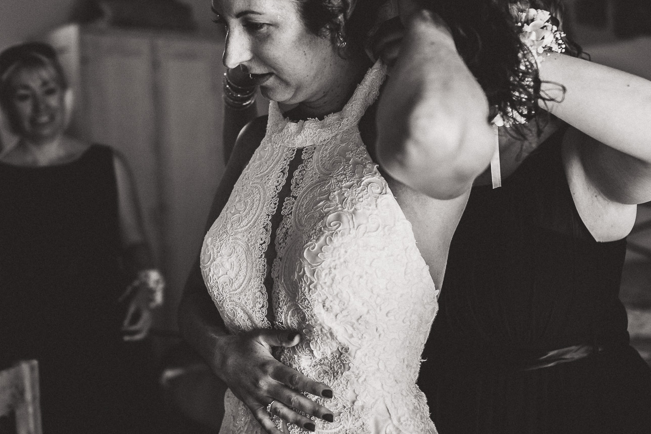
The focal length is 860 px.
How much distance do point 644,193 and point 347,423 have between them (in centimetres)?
56

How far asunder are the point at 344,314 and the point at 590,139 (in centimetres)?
49

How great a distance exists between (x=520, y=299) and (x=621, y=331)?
0.25 metres

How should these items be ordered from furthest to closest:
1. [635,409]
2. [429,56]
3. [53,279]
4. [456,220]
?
[53,279] > [635,409] > [456,220] > [429,56]

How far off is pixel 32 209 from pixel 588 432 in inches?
80.2

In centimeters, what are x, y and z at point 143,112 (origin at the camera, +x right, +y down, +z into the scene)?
(-115, -66, 534)

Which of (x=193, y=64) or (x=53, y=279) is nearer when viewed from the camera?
(x=53, y=279)

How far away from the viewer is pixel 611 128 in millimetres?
1193

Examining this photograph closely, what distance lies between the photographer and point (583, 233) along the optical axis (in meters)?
1.50

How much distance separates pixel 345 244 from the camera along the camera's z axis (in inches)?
48.2

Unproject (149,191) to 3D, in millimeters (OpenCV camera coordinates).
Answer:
(-1138, -164, 5441)

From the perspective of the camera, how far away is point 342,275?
1.23 m

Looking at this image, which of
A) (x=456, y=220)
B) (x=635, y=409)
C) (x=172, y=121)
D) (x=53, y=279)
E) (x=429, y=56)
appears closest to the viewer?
(x=429, y=56)

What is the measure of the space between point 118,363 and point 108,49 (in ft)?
9.12

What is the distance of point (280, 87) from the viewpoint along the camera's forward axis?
1388 mm

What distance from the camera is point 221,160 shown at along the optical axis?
19.1 ft

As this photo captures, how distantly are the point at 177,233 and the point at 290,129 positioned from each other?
4301 millimetres

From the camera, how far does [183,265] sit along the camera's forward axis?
19.2 ft

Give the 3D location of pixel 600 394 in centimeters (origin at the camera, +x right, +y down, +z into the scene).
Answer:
(48, 31, 157)

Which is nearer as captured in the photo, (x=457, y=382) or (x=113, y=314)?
(x=457, y=382)

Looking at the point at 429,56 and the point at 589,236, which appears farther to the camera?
the point at 589,236

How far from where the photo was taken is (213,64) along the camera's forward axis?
227 inches

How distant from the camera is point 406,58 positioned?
104cm
